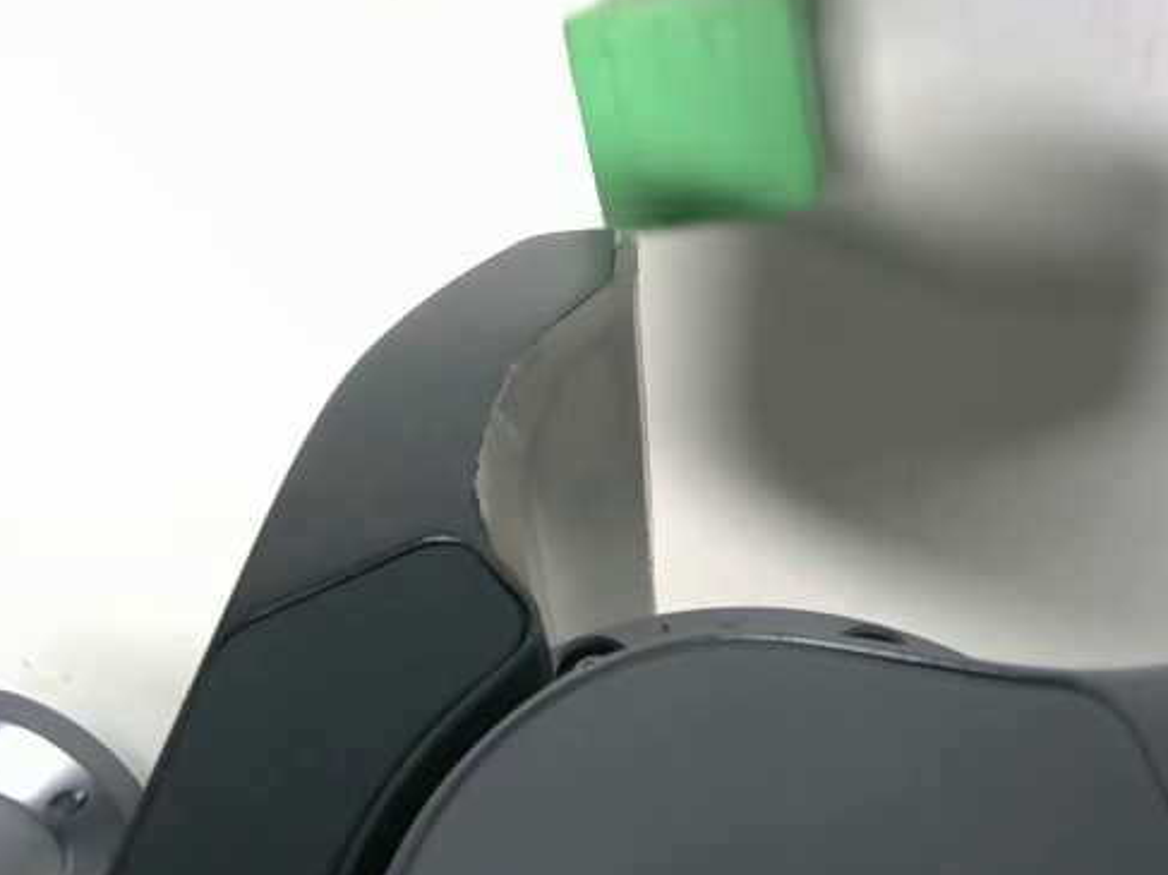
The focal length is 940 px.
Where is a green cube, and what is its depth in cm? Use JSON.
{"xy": [694, 73], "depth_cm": 16.0}
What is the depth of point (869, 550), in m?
0.244
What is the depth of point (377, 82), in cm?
21.5
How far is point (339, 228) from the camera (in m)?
0.235
